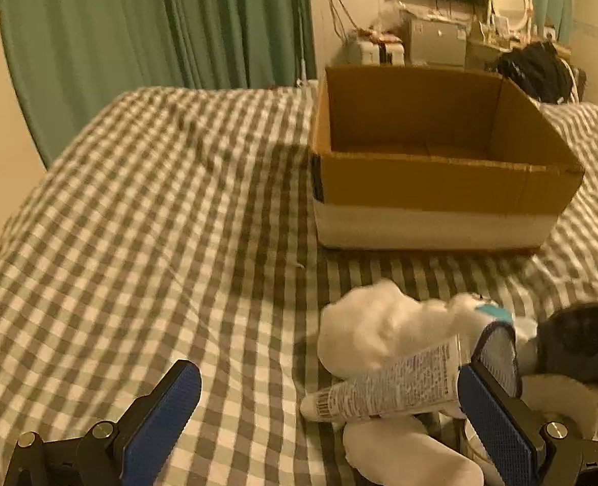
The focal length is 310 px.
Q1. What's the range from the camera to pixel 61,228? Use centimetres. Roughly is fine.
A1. About 20 cm.

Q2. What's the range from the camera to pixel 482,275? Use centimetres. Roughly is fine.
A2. About 24 cm.

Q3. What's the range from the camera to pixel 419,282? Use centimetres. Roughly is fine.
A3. About 25 cm.

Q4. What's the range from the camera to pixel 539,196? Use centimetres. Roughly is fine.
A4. About 19 cm.

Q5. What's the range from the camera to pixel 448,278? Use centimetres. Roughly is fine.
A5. About 25 cm.

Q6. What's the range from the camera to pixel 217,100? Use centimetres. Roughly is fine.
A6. About 38 cm.

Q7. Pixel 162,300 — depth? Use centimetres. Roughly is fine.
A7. About 21 cm.

